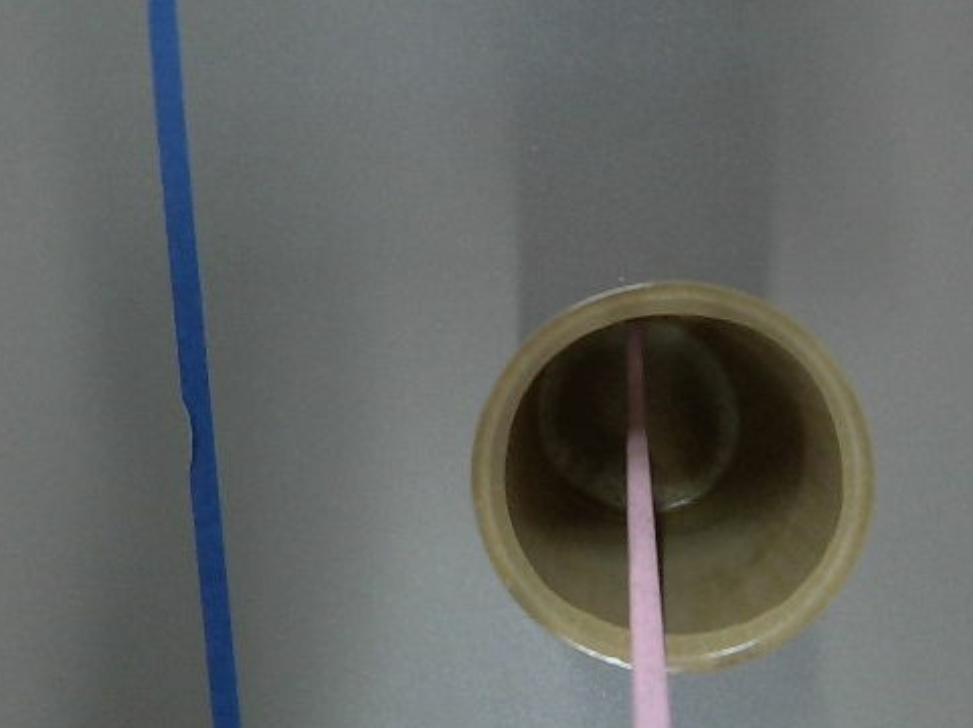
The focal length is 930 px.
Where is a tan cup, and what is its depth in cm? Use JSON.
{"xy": [759, 439], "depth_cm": 27.1}
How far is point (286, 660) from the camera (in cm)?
32.7
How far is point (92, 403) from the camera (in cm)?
32.4
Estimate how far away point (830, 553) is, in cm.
19.9
